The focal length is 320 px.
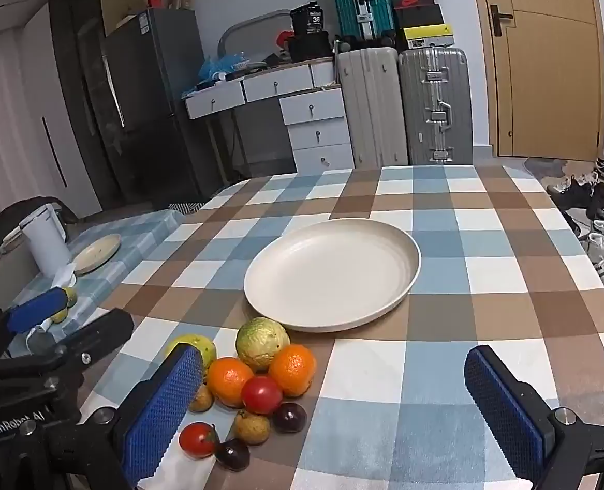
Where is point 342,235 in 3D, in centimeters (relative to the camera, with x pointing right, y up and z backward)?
(5.8, 1.4, -45.4)

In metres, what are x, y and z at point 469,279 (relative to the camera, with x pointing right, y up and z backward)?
(0.191, -0.039, -0.326)

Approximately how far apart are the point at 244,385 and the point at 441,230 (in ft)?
1.109

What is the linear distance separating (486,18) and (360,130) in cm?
126.6

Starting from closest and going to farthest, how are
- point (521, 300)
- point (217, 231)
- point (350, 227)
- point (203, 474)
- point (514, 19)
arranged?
point (203, 474)
point (521, 300)
point (350, 227)
point (217, 231)
point (514, 19)

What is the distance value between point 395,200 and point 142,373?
47.7 cm

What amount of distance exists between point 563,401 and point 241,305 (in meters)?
0.362

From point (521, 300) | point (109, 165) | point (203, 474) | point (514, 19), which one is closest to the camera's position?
point (203, 474)

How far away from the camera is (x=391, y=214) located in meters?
0.500

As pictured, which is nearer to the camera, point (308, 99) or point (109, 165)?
point (308, 99)

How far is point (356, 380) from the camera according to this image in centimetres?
25.5

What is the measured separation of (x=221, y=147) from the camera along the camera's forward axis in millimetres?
2345

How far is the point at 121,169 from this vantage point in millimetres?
2433

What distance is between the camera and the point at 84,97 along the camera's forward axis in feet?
7.099

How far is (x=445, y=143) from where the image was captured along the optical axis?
1631mm

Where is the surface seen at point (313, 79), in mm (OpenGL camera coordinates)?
(47, 972, -1687)

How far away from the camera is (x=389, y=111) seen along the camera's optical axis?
64.72 inches

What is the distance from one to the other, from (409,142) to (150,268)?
1622 mm

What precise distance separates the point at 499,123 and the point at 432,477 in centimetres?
239.4

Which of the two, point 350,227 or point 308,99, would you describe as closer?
point 350,227

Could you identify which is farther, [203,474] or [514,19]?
[514,19]

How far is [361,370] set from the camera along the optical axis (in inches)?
10.38

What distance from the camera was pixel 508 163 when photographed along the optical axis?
1.838m
